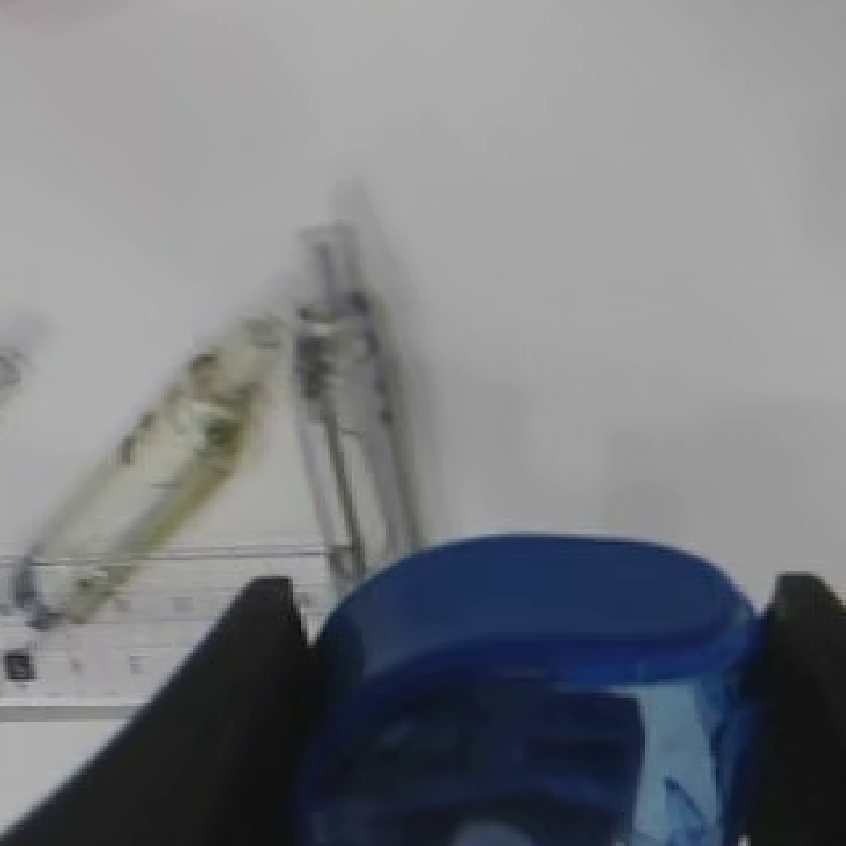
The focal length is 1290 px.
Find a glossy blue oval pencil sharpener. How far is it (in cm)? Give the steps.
Pixel: (522, 797)
Edge pixels: (317, 739), (750, 773)
Apparent size = sqrt((750 - 317)**2 + (773 - 739)**2) = 434 px
Physical size ~ 3.5 cm
Depth = focal length * physical size / apparent size = 1290 * 3.5 / 434 = 10.4 cm
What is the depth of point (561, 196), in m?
0.192
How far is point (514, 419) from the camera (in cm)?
20.5
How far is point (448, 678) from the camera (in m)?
0.102
